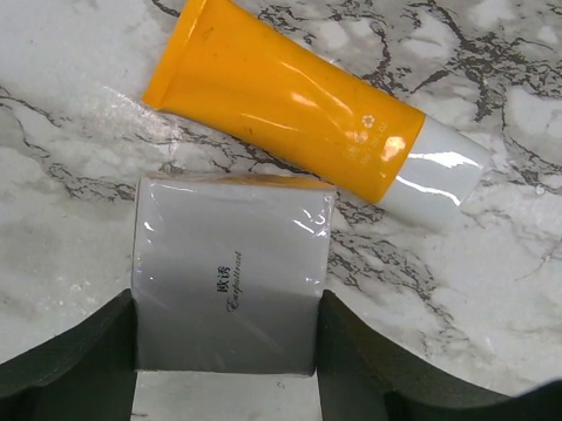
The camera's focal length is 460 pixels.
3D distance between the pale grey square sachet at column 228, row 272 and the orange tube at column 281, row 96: 6.4 centimetres
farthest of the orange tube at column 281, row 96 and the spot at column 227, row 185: the orange tube at column 281, row 96
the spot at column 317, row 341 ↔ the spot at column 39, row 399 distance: 8.1 centimetres
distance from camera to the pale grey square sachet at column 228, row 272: 13.0 centimetres
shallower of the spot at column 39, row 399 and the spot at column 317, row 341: the spot at column 39, row 399
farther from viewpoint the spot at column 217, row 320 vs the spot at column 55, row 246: the spot at column 55, row 246
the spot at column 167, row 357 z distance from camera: 13.0 centimetres
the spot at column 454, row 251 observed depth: 18.5 centimetres
